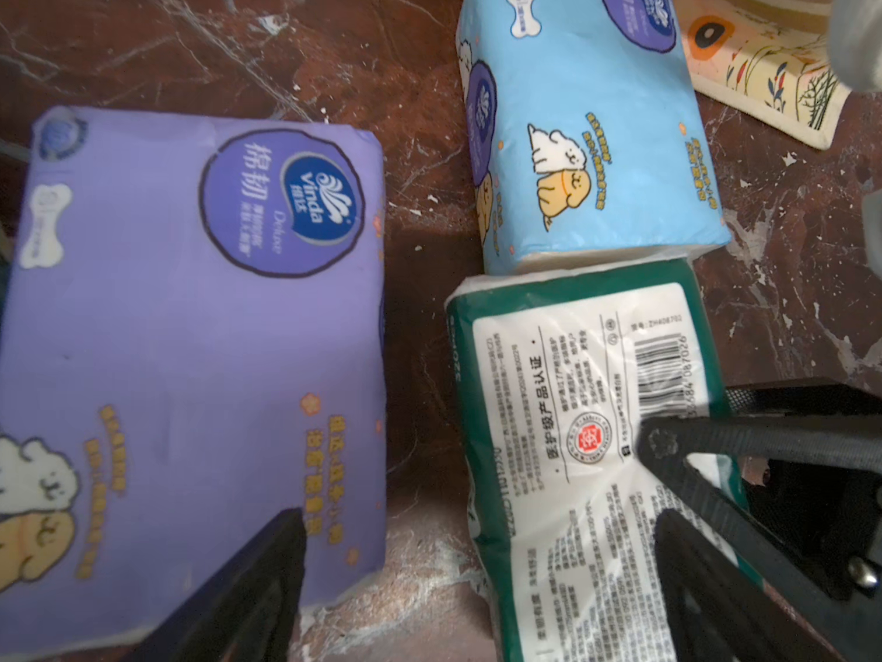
The green pack at (x=584, y=351) is located 2.5 inches from the end effector's fingertips.
The light blue pack at (x=584, y=125) is located 5.4 inches from the end effector's fingertips.
The lilac pack at (x=188, y=403) is located 3.2 inches from the end effector's fingertips.
